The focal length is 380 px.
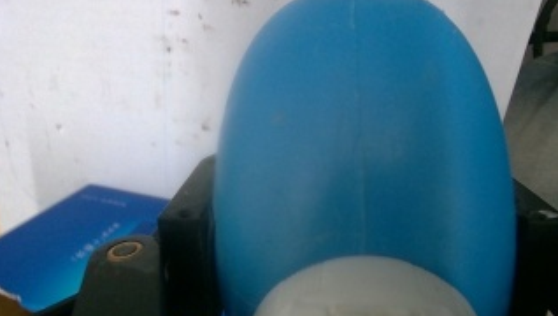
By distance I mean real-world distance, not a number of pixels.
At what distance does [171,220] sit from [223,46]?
27.8 centimetres

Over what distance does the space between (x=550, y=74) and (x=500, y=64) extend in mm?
204

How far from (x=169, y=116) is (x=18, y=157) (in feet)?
0.61

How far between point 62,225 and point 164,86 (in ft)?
0.49

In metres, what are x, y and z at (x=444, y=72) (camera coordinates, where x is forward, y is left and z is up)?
(0.070, -0.032, 0.016)

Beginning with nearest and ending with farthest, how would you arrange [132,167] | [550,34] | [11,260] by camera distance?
[11,260], [132,167], [550,34]

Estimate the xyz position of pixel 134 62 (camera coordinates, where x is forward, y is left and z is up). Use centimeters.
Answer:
(35.4, 13.1, 8.7)

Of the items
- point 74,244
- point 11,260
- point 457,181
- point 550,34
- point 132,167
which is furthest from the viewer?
point 550,34

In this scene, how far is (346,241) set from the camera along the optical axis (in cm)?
6.6

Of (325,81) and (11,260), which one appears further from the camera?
(11,260)

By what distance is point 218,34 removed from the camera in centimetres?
32.8

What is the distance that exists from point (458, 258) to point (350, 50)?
4.3 centimetres

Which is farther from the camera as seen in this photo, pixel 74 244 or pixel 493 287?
pixel 74 244

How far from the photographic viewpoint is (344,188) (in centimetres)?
6.7

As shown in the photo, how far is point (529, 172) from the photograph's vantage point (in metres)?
0.42

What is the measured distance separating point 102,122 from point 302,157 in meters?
0.36

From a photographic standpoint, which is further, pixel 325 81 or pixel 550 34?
pixel 550 34

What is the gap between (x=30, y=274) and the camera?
0.28m

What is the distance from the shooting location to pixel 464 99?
69 millimetres

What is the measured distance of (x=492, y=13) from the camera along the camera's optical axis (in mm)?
278

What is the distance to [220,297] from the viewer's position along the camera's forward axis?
81 millimetres

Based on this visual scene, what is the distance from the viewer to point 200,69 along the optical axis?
343 millimetres

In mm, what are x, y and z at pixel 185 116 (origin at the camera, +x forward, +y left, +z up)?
(363, 87, 39)
